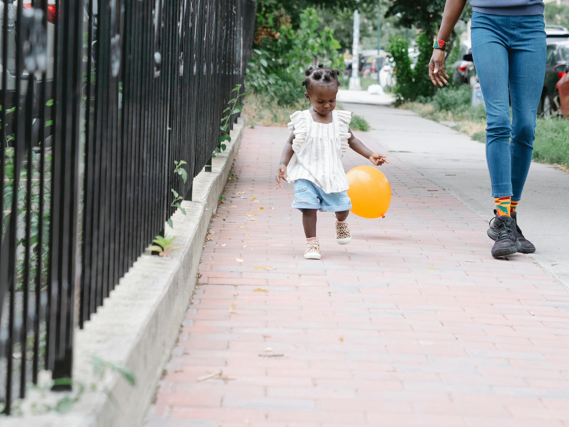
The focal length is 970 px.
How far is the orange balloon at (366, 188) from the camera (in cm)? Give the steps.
Opposite edges: (368, 165), (368, 218)
Real size ≈ 32.6 cm
Size in the image = 218 − 165 = 53 px
Distance from the camera = focal length × real size ÷ size in the image = 970 × 32.6 ÷ 53 = 596.6 cm
